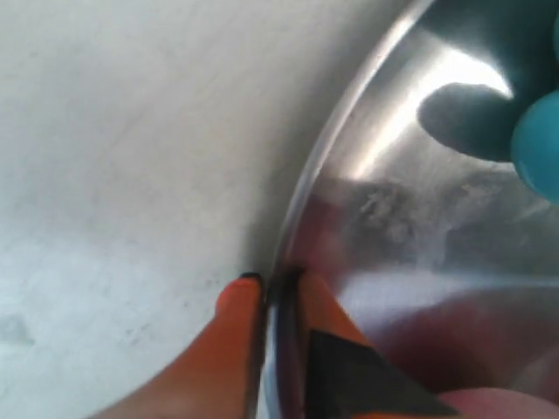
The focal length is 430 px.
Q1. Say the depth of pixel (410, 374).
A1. 12.5 cm

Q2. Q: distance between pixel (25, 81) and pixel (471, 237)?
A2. 11.6 cm

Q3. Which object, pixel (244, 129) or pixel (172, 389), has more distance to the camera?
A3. pixel (244, 129)

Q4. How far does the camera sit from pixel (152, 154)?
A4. 10.7 cm

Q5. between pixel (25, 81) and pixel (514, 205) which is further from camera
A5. pixel (514, 205)

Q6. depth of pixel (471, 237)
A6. 11.8 cm

